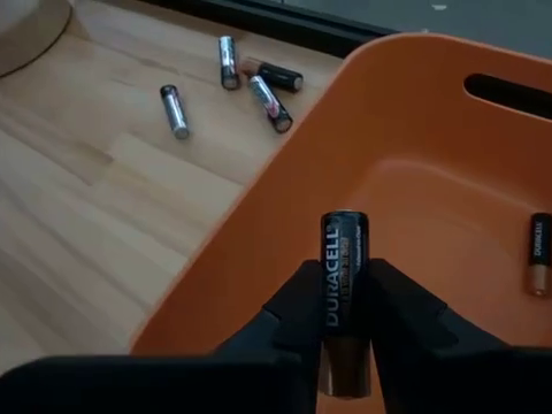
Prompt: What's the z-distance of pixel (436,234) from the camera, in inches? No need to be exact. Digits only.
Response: 8

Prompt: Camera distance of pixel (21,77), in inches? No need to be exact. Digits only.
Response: 14

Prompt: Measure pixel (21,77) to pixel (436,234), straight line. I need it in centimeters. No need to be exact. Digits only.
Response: 38

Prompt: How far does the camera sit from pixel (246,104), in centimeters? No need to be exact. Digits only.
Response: 28

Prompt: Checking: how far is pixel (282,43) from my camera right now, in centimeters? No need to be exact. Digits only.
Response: 31

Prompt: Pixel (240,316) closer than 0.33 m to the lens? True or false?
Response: True.

